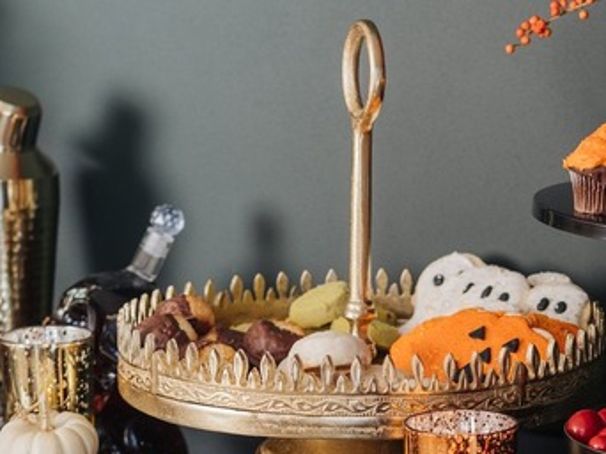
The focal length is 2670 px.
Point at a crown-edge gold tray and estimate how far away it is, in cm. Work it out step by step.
Pixel: (330, 391)
Endpoints: (121, 366), (596, 383)
Apparent size = √((596 − 121)² + (383 − 366)²) = 475 px
Actual size ≈ 31.2 cm
Depth = focal length × actual size / apparent size = 2670 × 31.2 / 475 = 175.4 cm
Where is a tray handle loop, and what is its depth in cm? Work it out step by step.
Pixel: (362, 155)
Endpoints: (358, 332), (365, 20)
Apparent size = √((365 − 358)² + (332 − 20)²) = 312 px
Actual size ≈ 21.8 cm
Depth = focal length × actual size / apparent size = 2670 × 21.8 / 312 = 186.6 cm
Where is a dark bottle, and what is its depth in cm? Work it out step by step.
Pixel: (116, 295)
Endpoints: (93, 398), (167, 206)
Apparent size = √((167 − 93)² + (398 − 206)²) = 206 px
Actual size ≈ 15.4 cm
Depth = focal length × actual size / apparent size = 2670 × 15.4 / 206 = 199.6 cm
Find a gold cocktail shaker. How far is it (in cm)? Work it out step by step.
Pixel: (4, 222)
Endpoints: (0, 382), (4, 87)
Apparent size = √((4 − 0)² + (382 − 87)²) = 295 px
Actual size ≈ 22.7 cm
Depth = focal length × actual size / apparent size = 2670 × 22.7 / 295 = 205.5 cm
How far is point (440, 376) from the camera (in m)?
1.730
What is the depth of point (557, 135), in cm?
193.9
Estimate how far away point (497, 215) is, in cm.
198.1
